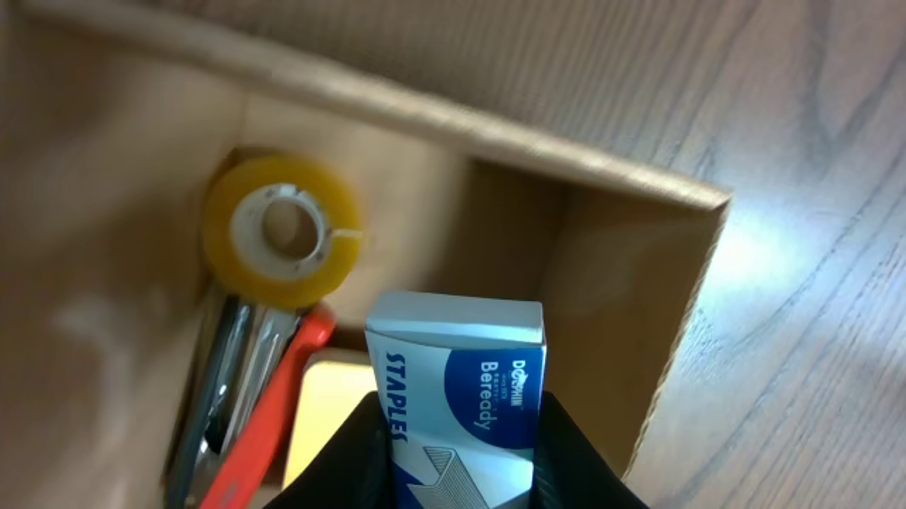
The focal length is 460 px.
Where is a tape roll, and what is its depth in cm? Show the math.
Position in the image: (285, 282)
Opposite edges: (204, 216), (358, 247)
Apparent size = sqrt((358 - 204)**2 + (247 - 216)**2) = 157 px
Physical size ~ 5.4 cm
Depth = focal length * physical size / apparent size = 460 * 5.4 / 157 = 15.8 cm
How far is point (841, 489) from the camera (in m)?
0.227
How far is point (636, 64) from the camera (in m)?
0.179
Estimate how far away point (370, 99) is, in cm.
7.9
